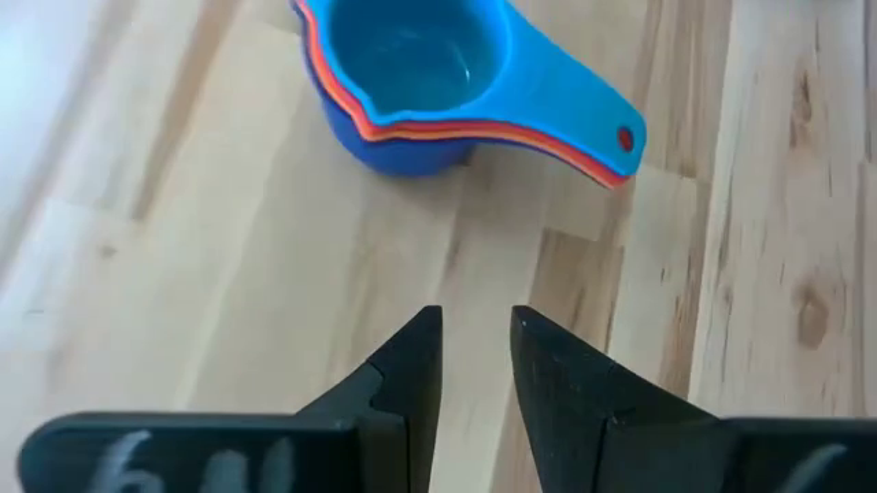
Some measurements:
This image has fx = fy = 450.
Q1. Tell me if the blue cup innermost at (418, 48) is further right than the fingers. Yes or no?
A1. No

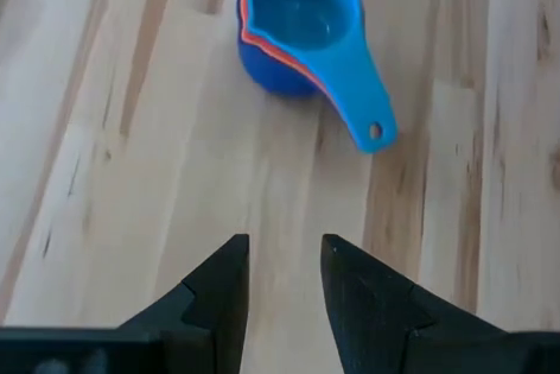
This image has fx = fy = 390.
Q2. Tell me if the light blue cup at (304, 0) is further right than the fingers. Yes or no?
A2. Yes

